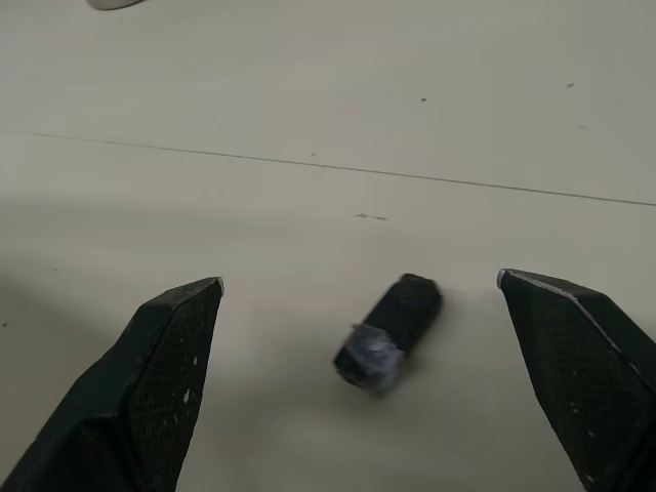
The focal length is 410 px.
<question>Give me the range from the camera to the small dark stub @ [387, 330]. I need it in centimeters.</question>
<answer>Approximately 11.5 centimeters.</answer>
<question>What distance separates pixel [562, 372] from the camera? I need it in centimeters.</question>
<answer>Approximately 7.6 centimeters.</answer>
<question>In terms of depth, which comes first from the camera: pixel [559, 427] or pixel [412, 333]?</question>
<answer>Pixel [559, 427].</answer>
